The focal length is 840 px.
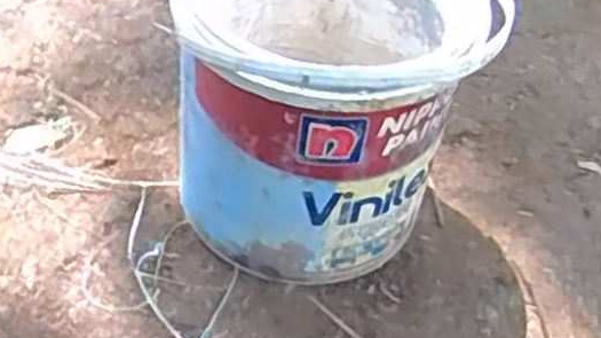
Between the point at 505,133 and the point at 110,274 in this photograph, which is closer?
the point at 110,274

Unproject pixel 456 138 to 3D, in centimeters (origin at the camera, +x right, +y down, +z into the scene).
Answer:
(12.6, -2.5, 68.4)

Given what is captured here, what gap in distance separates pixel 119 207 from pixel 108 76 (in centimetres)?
13.9

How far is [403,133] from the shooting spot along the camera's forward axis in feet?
1.58

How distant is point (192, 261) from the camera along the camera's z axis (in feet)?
1.88

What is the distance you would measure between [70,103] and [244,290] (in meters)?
0.22

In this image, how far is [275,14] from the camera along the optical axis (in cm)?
61.4

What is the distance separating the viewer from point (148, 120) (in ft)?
2.15

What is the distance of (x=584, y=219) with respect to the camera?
0.64 m

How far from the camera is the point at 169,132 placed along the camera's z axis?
65.3 cm

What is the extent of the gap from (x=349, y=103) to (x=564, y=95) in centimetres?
36.2

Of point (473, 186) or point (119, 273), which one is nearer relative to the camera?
point (119, 273)

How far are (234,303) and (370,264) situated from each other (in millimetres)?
96

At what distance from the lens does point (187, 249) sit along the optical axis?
58.0 cm

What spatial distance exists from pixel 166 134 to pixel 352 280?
0.612 ft

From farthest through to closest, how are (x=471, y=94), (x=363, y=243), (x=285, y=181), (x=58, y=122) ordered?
(x=471, y=94) > (x=58, y=122) > (x=363, y=243) > (x=285, y=181)

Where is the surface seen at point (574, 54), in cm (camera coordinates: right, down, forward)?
(25.3, -10.6, 77.8)

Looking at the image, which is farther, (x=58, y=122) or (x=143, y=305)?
(x=58, y=122)

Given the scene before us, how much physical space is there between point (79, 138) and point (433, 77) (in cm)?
31.6

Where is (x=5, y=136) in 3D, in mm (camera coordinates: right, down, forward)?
(-222, -24, 620)

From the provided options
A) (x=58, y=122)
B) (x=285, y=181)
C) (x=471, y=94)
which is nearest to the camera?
(x=285, y=181)

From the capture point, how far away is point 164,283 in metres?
0.56

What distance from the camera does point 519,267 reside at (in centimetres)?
59.9
